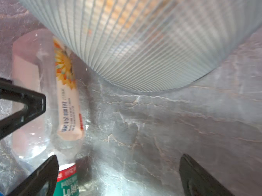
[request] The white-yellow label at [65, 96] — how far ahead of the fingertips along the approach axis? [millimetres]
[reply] Around 55 millimetres
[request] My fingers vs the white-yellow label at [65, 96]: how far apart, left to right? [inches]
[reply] Left: 2.0 inches
